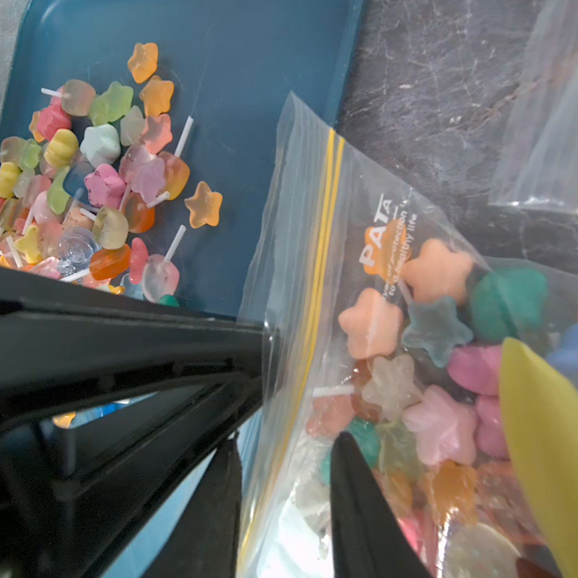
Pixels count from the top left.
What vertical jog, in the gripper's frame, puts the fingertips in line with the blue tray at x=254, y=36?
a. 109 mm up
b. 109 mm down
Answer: a
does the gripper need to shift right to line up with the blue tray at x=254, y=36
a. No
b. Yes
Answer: a
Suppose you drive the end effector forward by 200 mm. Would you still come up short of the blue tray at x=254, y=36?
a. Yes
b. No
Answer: b
